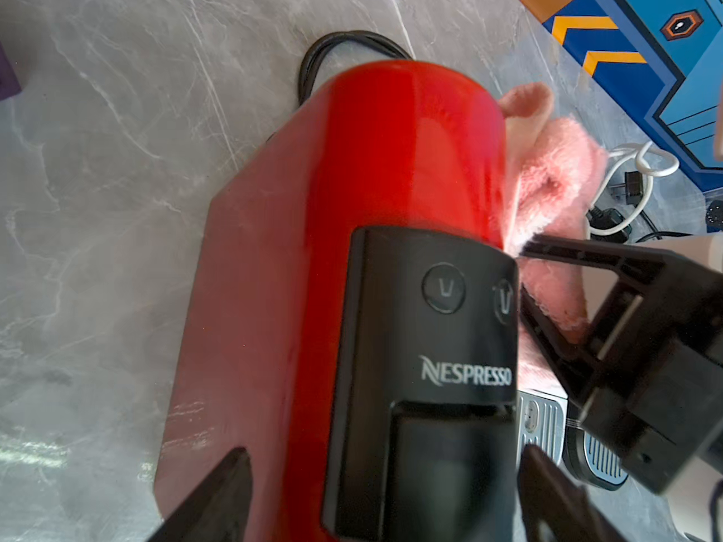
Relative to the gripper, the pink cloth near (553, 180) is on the right.
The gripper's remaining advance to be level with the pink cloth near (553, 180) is 95mm.
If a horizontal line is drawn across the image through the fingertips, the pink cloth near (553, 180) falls above it.
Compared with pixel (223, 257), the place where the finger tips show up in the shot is lower.
